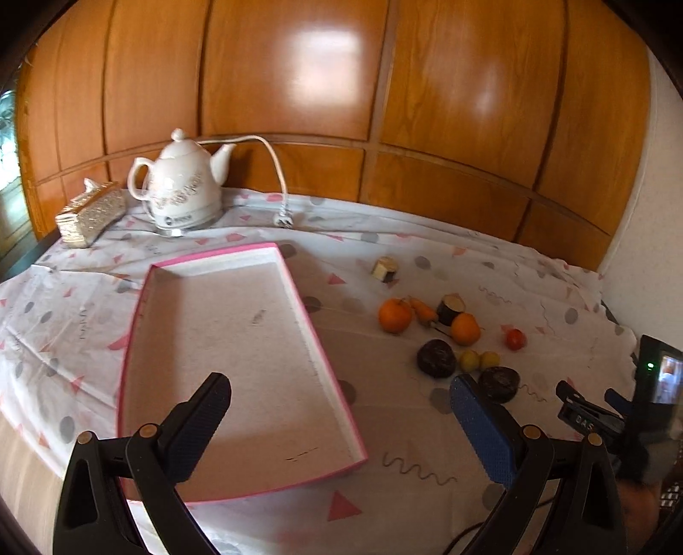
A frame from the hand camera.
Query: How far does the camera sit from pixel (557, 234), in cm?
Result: ~48.7cm
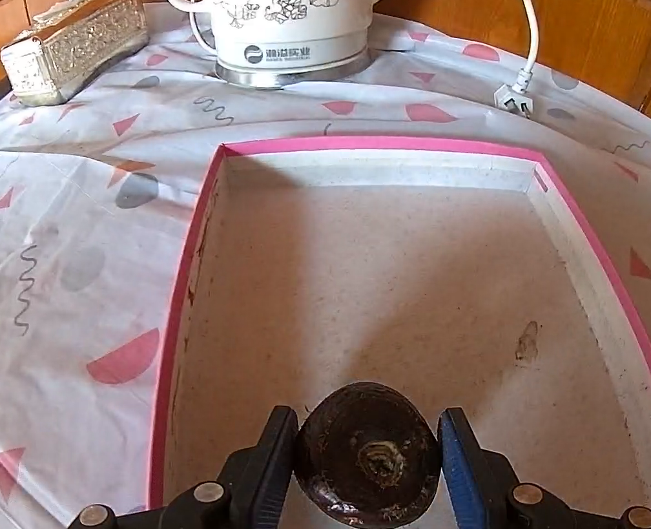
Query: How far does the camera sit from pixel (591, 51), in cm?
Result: ~30.3cm
